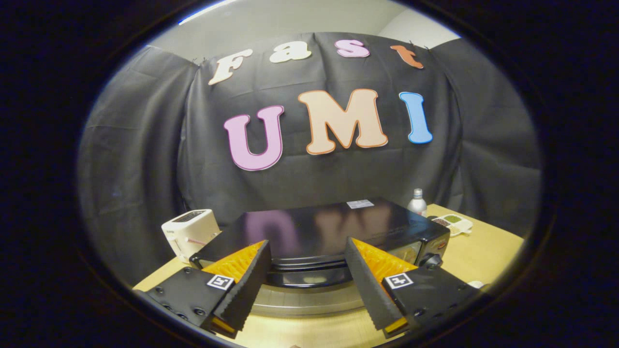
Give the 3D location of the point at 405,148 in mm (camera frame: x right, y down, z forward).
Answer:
(414, -164, 602)

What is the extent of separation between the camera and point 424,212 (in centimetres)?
36.4

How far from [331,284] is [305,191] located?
1.745ft

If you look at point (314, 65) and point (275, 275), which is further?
point (314, 65)

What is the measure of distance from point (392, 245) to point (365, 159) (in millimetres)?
522

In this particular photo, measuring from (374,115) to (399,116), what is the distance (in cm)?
13.0

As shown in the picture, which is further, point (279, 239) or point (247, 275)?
point (279, 239)

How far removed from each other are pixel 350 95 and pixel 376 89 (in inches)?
5.58

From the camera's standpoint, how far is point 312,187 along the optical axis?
2.098ft

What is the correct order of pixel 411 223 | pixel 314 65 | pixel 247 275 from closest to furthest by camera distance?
pixel 247 275 → pixel 411 223 → pixel 314 65

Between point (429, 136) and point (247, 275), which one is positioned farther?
point (429, 136)

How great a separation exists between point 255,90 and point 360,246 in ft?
2.64

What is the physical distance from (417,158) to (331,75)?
23.13 inches

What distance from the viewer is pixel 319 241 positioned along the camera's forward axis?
178 mm

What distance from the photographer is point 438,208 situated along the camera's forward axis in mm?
537

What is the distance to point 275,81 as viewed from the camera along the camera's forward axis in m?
0.59

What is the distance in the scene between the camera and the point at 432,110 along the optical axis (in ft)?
1.85

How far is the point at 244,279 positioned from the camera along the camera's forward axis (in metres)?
0.07

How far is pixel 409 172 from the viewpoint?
0.62 meters

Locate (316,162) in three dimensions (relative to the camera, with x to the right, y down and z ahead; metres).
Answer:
(0.018, -0.081, 0.624)

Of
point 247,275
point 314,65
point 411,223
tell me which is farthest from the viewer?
point 314,65

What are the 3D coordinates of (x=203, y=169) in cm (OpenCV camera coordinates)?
(-55.2, -6.4, 66.4)

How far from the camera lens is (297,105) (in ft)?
1.96
